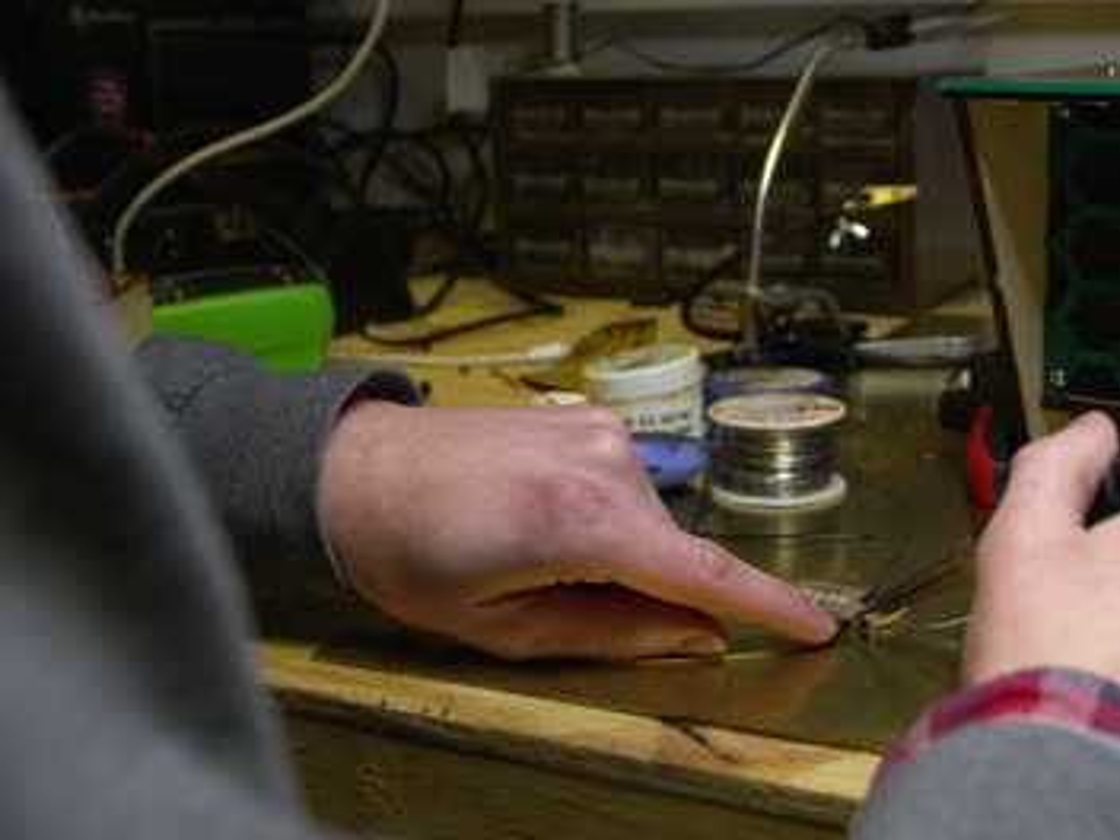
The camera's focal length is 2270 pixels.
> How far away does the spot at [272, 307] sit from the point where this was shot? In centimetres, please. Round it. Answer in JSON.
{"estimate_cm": 112}
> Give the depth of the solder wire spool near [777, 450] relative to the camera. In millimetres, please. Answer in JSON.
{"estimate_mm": 965}
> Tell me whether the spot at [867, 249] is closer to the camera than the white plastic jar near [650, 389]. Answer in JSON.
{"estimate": false}
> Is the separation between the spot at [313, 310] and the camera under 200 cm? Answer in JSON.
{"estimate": true}
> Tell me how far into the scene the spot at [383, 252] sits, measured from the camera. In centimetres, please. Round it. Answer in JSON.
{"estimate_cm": 133}
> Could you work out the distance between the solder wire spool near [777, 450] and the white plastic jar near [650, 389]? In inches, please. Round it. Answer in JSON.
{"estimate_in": 3}
